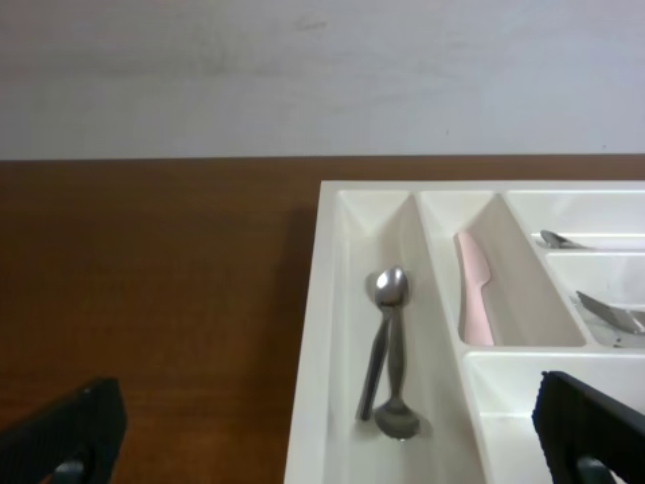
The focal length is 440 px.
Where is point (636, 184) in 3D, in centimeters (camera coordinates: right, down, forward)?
(30.4, -5.5, 41.1)

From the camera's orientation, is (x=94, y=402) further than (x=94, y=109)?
No

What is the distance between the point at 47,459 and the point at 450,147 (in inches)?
23.50

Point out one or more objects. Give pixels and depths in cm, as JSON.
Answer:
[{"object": "tray", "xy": [329, 338], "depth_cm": 26.6}, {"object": "pink knife", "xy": [479, 288], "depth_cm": 35.9}, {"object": "small spoons", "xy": [395, 355], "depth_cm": 31.1}]

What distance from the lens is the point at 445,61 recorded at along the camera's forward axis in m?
0.54

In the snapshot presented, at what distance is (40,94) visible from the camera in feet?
1.93

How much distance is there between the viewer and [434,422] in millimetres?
264

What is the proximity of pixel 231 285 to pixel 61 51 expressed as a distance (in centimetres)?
41.0

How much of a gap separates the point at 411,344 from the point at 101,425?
0.851 feet

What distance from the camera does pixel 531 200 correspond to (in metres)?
0.41

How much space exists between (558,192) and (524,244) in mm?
94

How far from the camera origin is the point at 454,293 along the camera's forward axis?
1.191ft

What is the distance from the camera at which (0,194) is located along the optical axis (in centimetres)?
55.2

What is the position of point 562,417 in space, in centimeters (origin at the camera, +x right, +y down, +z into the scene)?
(4.7, 3.5, 8.4)

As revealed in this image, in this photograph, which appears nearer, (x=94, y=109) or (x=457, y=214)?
(x=457, y=214)

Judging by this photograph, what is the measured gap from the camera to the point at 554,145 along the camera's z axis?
0.59 meters

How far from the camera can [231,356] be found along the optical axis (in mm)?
318

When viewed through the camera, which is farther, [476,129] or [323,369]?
[476,129]
